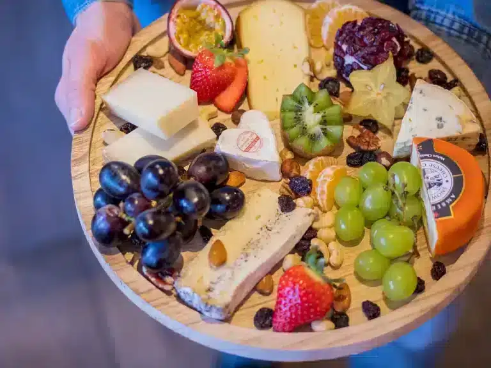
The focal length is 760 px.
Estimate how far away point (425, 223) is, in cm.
50.2
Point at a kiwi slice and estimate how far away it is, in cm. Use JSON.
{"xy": [311, 122], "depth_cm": 52.6}
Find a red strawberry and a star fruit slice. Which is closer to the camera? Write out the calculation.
Red strawberry: pixel (302, 294), depth ≈ 45.3 cm
Star fruit slice: pixel (377, 93), depth ≈ 53.7 cm
Depths: 45.3 < 53.7
Closer to the camera: red strawberry
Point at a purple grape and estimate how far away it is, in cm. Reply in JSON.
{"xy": [155, 225], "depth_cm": 45.0}
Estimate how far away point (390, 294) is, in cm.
46.6
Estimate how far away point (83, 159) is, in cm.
53.0
